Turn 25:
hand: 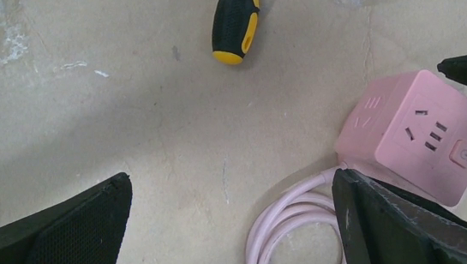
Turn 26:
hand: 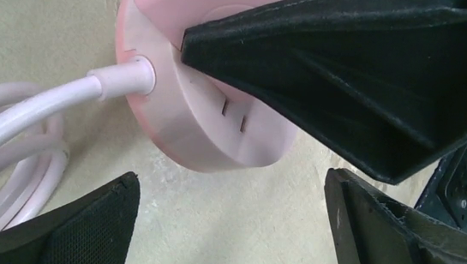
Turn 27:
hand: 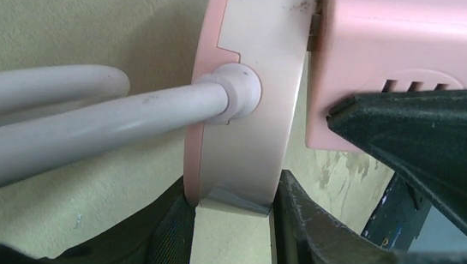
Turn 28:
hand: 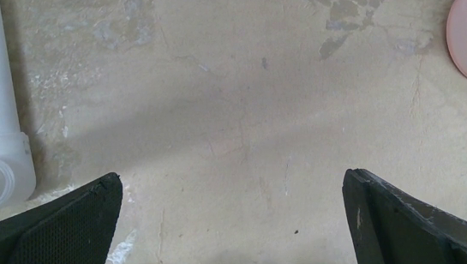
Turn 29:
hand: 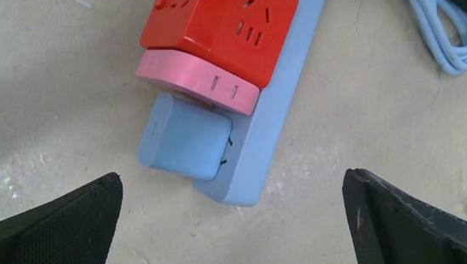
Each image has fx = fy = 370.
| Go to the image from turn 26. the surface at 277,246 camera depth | 273 millimeters |
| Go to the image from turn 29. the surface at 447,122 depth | 315 millimeters |
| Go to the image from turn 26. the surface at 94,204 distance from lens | 107 millimeters |
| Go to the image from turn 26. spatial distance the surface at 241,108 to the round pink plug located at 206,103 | 20 millimeters |
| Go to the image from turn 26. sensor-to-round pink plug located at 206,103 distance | 132 millimeters |
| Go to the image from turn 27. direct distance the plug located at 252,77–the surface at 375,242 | 349 millimeters |
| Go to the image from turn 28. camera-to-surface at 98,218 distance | 127 millimeters |
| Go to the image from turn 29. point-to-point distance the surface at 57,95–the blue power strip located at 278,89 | 134 millimeters |
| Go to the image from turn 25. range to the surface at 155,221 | 268 millimeters |
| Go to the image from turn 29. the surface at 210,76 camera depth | 181 millimeters |
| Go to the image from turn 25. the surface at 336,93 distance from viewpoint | 278 millimeters |
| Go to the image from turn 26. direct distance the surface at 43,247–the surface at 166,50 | 66 millimeters |
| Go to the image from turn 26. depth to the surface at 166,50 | 120 millimeters |
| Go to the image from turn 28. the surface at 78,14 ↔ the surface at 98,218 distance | 232 millimeters |
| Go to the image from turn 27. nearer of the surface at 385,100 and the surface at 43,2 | the surface at 385,100 |
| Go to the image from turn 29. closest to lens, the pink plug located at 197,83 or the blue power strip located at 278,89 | the pink plug |
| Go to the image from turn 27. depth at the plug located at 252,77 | 93 millimeters |
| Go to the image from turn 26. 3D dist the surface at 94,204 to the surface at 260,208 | 168 millimeters |
